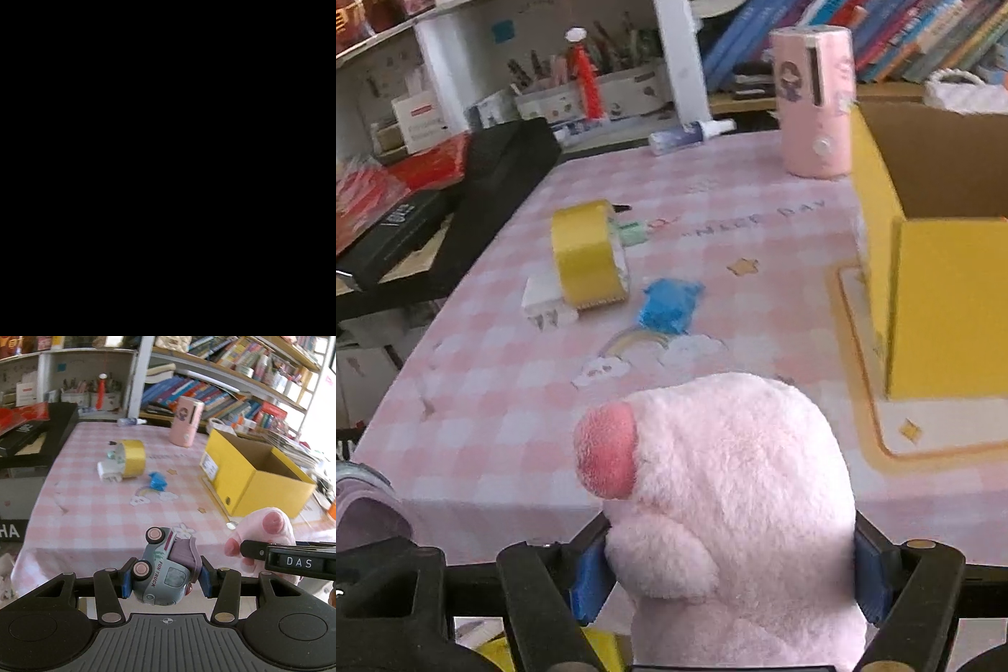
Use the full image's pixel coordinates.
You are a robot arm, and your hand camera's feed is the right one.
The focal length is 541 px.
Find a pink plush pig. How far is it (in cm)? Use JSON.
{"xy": [738, 533], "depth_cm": 10.5}
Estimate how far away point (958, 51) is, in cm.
63.6
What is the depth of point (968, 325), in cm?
26.5
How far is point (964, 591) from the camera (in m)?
0.080
